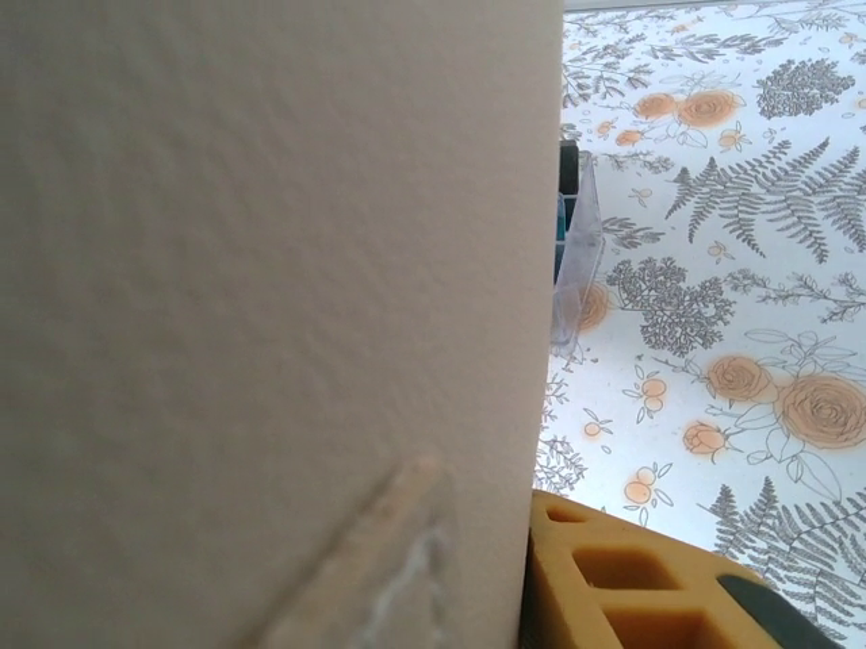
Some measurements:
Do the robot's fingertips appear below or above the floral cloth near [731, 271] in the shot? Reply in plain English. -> In the shot, the robot's fingertips are below the floral cloth near [731, 271].
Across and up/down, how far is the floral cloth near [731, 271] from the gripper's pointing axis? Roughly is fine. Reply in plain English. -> The sideways and vertical offset from the gripper's axis to the floral cloth near [731, 271] is 18 centimetres to the right and 4 centimetres down.
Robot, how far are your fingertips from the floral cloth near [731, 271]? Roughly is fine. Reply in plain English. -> Distance from the claw tips to the floral cloth near [731, 271] is estimated at 30 centimetres.
